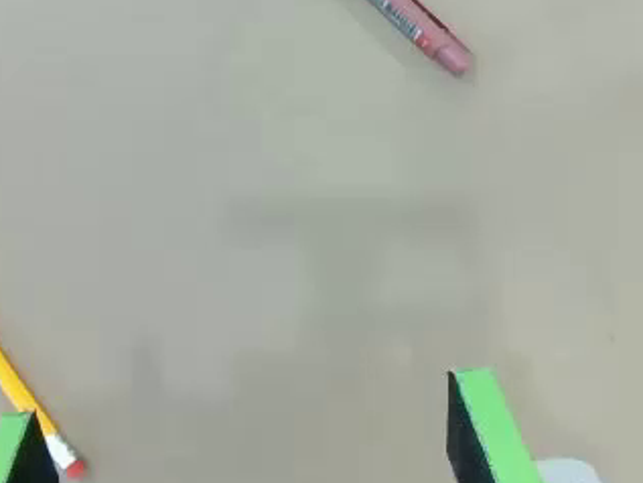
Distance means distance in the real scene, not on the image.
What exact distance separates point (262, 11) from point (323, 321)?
11.3cm

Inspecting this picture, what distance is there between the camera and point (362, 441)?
0.249 meters

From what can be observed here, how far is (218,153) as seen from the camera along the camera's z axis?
25.5 centimetres

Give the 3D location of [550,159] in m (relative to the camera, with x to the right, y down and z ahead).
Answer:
(0.081, -0.028, 0.250)

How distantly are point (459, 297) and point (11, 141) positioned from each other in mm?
174

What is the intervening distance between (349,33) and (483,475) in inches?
7.15

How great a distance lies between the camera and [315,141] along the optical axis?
254 mm

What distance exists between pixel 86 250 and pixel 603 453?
0.201 m

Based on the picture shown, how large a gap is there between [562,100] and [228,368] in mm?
151

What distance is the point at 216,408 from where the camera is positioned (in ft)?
0.826

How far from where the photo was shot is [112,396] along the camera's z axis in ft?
0.831

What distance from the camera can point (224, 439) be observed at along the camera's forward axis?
25.1cm

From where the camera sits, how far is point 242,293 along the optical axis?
253mm

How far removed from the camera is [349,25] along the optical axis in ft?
0.835

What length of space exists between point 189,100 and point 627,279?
0.169m

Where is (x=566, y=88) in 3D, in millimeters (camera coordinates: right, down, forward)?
(89, -53, 250)

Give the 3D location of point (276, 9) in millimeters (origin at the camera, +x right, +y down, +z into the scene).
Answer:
(-15, -84, 256)

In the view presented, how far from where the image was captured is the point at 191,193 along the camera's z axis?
255 mm
